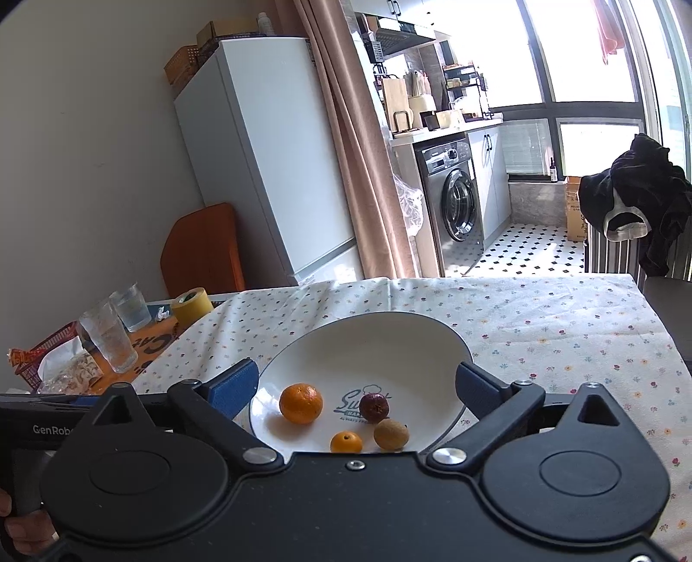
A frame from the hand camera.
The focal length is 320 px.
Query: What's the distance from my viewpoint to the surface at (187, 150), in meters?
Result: 1.231
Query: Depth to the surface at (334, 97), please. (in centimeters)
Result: 109.4
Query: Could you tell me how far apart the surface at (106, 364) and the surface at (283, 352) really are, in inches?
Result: 18.8
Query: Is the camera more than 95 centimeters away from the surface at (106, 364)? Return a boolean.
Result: false
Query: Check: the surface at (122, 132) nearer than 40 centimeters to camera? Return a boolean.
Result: false
